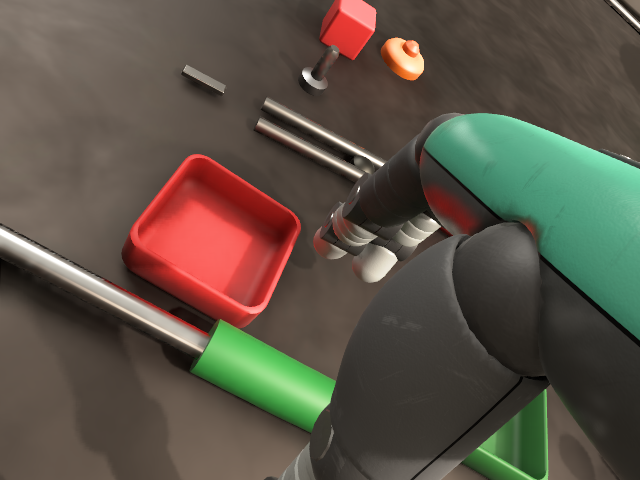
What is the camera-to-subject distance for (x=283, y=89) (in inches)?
14.41

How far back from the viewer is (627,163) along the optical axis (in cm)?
10.2

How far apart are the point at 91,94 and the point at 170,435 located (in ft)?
0.608

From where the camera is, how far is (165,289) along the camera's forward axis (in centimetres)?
23.5

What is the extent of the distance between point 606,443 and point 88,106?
0.277 m

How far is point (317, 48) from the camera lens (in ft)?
1.368

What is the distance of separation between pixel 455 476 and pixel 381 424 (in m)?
0.195

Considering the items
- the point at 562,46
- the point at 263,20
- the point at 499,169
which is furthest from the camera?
the point at 562,46

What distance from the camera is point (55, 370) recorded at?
0.656 ft

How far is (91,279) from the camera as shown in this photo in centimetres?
20.7

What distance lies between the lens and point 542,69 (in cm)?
67.2

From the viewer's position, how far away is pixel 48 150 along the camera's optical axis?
247 millimetres

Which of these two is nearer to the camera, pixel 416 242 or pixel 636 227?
pixel 636 227

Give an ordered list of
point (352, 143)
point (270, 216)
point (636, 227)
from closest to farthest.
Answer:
point (636, 227) → point (270, 216) → point (352, 143)

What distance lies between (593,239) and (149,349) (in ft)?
0.627

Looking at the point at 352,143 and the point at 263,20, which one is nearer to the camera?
the point at 352,143

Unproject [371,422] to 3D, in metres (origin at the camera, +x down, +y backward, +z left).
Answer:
(0.039, -0.108, -0.011)

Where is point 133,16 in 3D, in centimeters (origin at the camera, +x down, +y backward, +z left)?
(-14.4, -32.5, 12.0)

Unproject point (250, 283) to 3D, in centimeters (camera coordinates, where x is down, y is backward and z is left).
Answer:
(2.3, -26.3, 3.6)

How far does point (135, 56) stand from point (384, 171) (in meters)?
0.205

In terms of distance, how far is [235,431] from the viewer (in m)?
0.223

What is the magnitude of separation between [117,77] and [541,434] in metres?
0.318

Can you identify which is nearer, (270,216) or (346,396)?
(346,396)
